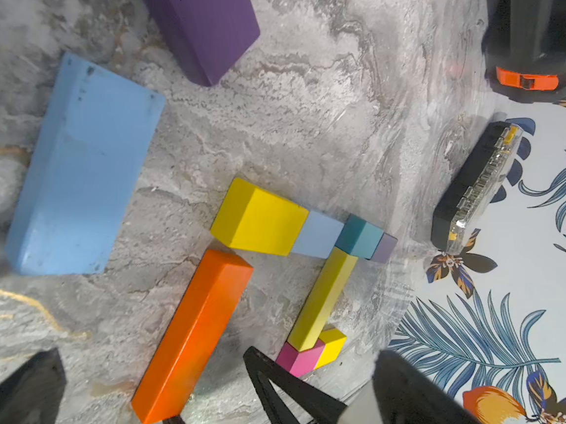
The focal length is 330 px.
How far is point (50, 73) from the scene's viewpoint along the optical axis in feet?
0.26

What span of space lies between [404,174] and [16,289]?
1.130 ft

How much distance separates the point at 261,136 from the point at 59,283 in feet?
0.35

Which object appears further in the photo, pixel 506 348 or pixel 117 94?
pixel 506 348

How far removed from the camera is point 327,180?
23.9 cm

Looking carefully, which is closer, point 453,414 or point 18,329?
point 453,414

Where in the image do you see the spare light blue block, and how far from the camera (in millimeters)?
[80,170], 85 millimeters

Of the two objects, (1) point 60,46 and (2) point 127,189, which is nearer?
(1) point 60,46

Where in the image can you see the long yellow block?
(322,299)

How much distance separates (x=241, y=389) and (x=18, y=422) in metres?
0.23

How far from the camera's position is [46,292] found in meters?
0.11

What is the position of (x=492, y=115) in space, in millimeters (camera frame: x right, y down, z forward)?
(320, -146, 588)

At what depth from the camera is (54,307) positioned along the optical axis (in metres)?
0.11

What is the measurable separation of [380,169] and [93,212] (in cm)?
25.9

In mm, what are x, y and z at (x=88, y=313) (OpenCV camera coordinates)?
(-80, 39, 125)

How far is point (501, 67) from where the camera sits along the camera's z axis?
39.9 centimetres

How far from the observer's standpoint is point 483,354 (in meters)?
0.74

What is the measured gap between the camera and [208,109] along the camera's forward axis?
13.1 cm

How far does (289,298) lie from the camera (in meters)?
0.27
